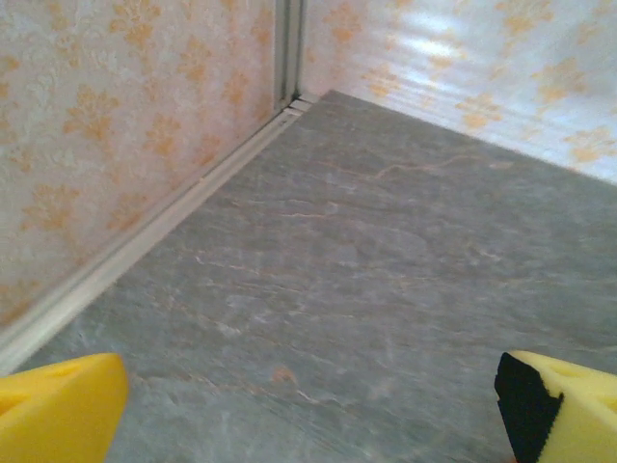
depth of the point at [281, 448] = 25.5 centimeters.
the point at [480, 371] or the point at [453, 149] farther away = The point at [453, 149].
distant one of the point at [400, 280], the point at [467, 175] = The point at [467, 175].
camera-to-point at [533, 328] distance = 33.2 centimeters.
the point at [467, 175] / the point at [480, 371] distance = 26.2 centimeters.
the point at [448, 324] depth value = 32.9 centimeters.
